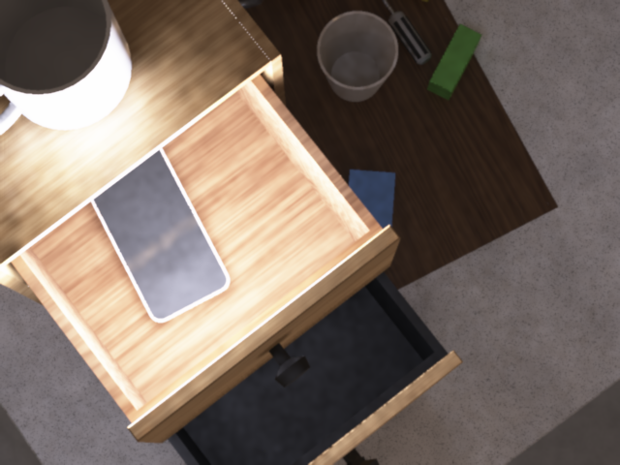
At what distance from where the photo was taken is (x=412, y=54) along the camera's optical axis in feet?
5.332

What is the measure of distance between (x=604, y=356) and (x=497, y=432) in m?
0.150

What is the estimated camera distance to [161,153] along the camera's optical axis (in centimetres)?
111.0

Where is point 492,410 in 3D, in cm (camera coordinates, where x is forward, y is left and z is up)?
(157.5, -20.5, -20.0)

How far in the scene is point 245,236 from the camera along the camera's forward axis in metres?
1.107

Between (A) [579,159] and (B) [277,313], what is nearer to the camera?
(B) [277,313]

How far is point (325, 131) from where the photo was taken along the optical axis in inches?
63.96

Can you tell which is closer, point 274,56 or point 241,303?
point 274,56

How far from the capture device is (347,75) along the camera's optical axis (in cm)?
163.1

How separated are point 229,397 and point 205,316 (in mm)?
171

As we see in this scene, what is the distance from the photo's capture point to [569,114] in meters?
1.627

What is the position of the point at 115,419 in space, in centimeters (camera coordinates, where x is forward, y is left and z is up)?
(157.6, 21.9, -21.1)

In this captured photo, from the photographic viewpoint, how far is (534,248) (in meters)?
1.603

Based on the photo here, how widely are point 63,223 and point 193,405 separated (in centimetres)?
21.2

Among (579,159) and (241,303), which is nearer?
(241,303)

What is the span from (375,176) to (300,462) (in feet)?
1.740

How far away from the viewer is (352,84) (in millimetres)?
1629
